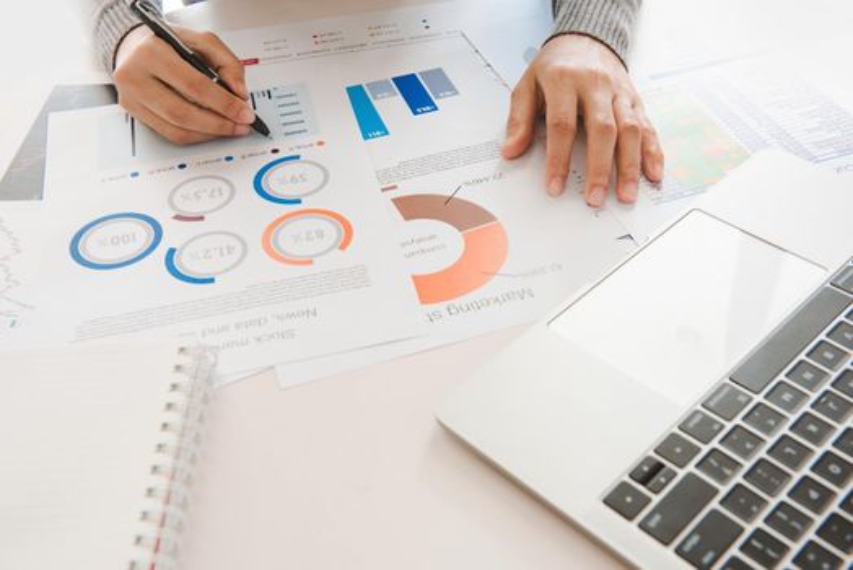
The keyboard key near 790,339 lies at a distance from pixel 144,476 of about 37.6 centimeters.
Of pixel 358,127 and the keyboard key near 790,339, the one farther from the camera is pixel 358,127.
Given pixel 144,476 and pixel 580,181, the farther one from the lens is pixel 580,181.
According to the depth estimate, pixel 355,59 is 93.6 centimeters from the camera.
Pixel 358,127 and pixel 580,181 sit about 17.7 centimeters from each other.
